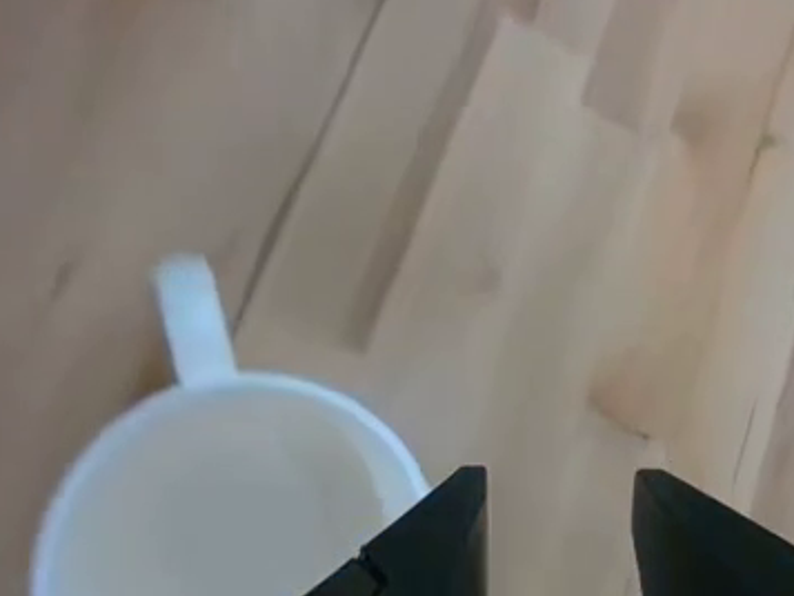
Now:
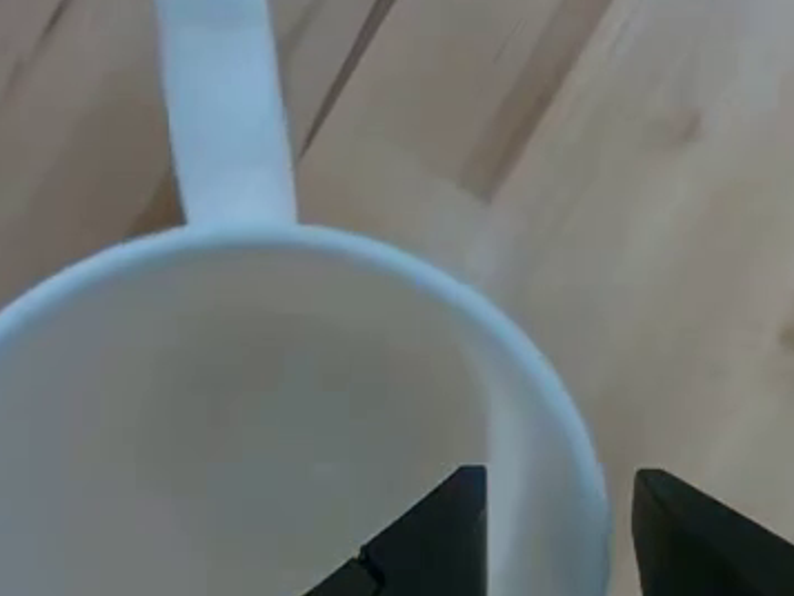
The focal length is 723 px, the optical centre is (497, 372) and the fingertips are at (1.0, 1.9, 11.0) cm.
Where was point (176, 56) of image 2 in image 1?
[169, 299]
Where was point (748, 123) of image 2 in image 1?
[532, 263]
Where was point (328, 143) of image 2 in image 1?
[252, 320]
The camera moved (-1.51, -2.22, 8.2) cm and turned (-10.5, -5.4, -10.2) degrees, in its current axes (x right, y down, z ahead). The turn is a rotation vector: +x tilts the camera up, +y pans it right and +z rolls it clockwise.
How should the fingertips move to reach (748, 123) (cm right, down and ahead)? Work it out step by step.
Match in image 1: (532, 263)
Lens distortion: small
Without the rotation = (532, 263) rotated by (10.5, 5.4, 10.2) degrees = (636, 136)
Shift in x = 636 - 748 = -112 px
Pixels from centre = 636 - 497 = 139 px
Depth = (focal length * move right - pixels from centre * move ahead) / shift = (723 * (-1.51) - 139 * 8.2) / (-112) = (-1091.73 - 1139.8) / (-112) = -2231.53 / (-112) = 19.9 cm
Right of the camera = (x - centre x) * depth / focal length = (748 - 497) * 19.9 / 723 = 6.9 cm
Down from the camera = (y - centre y) * depth / focal length = (123 - 372) * 19.9 / 723 = -6.9 cm
From the fingertips = (right, down, depth) - fingertips = (6.9, -6.9, 19.9) - (1.0, 1.9, 11.0) = (5.9, -8.8, 8.9) cm
Between the fingers? no
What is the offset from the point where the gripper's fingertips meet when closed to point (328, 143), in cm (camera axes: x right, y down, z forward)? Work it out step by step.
Match in image 1: (252, 320)
Lens distortion: small, but the parallax is too slight for a reliable depth
Depth: about 16.7 cm
Right of the camera = (x - centre x) * depth / focal length = (328 - 497) * 16.7 / 723 = -3.9 cm
Down from the camera = (y - centre y) * depth / focal length = (143 - 372) * 16.7 / 723 = -5.3 cm
From the fingertips = (right, down, depth) - fingertips = (-3.9, -5.3, 16.7) - (1.0, 1.9, 11.0) = (-4.9, -7.2, 5.7) cm
Between the fingers? no
